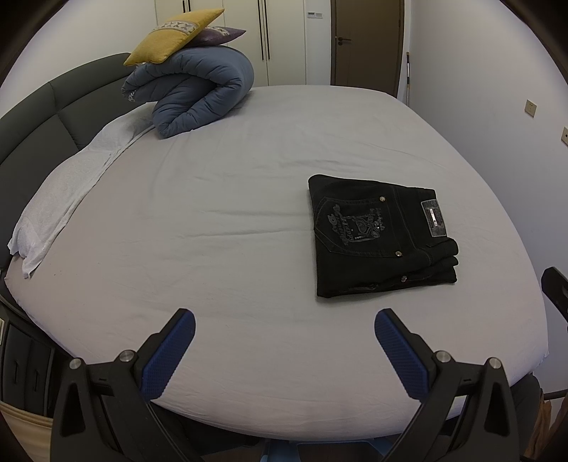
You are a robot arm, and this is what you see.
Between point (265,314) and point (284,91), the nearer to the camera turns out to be point (265,314).
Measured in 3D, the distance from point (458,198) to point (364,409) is 48.2 centimeters.
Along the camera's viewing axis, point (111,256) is 34.3 centimeters out.
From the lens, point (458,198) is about 39.0 centimeters away.
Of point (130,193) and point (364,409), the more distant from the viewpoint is point (130,193).
